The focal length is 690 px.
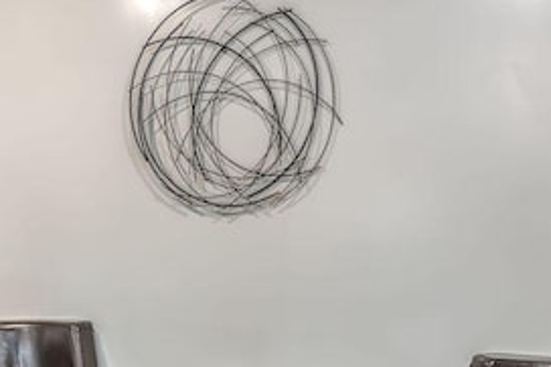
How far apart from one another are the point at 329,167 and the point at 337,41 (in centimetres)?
41

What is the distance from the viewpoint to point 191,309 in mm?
2417

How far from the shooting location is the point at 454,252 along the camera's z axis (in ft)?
7.05

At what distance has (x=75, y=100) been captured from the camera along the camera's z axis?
2.62m

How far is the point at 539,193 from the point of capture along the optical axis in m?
2.09

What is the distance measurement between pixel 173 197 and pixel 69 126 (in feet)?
1.70

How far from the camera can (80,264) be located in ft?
8.44

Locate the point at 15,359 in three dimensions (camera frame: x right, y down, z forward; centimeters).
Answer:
(-92, 62, 235)

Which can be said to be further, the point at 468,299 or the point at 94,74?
the point at 94,74

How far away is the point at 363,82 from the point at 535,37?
20.3 inches

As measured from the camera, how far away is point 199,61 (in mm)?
2476

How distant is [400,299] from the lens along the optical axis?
7.19ft

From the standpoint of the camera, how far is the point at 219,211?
95.1 inches

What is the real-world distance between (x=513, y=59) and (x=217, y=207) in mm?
1050

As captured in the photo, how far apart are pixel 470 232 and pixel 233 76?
0.95 m

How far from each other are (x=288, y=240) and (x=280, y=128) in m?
0.38

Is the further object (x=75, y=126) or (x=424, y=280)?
(x=75, y=126)

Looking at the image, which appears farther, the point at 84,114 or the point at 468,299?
the point at 84,114

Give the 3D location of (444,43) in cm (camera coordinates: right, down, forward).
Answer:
(52, -42, 221)

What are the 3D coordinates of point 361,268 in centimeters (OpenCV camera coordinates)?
(28, 28, 224)

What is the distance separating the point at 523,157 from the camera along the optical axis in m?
2.11
